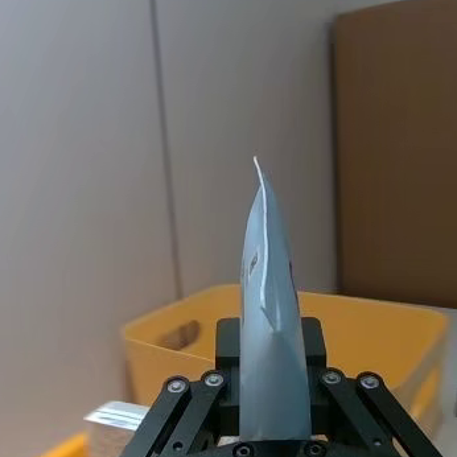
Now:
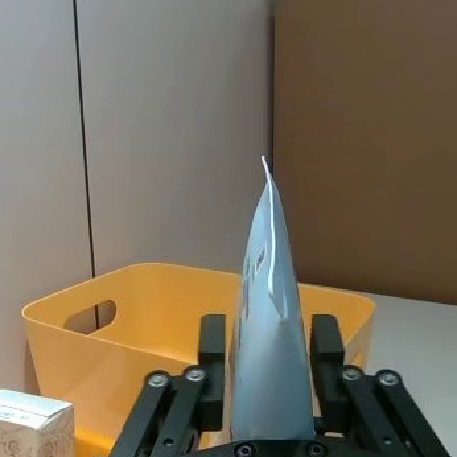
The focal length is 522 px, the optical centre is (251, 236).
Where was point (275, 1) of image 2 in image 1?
[334, 31]
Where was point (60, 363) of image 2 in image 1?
[157, 378]
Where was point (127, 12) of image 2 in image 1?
[202, 57]
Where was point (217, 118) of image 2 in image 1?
[285, 145]
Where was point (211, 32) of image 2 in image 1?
[277, 66]
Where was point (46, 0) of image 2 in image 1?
[135, 55]
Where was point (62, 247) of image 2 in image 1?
[153, 273]
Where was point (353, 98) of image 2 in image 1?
[416, 118]
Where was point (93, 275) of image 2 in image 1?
[179, 297]
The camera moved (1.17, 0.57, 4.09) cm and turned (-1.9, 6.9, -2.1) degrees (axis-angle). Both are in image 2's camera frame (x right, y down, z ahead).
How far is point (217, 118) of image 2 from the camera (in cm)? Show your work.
Match in image 1: (285, 145)
Lens distortion: small
Corrected for the turn = (285, 145) rotated by (1.9, -6.9, 2.1) degrees = (226, 127)
Disparity in x = 226 − 217 = 9 px, too small to triangulate
Depth ≈ 76.2 cm
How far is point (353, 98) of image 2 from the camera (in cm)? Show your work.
Match in image 1: (416, 118)
Lens distortion: small
Corrected for the turn = (416, 118) rotated by (1.9, -6.9, 2.1) degrees = (354, 108)
Disparity in y = 108 − 98 = 10 px
Pixels from centre = 108 − 236 = -128 px
Depth = (focal length × move down − pixels from centre × move ahead) ÷ disparity = (522 × 0.57 − (-128) × 4.09) ÷ 10 = (297.54 − (-523.52)) ÷ 10 = 821.06 ÷ 10 = 82.1 cm
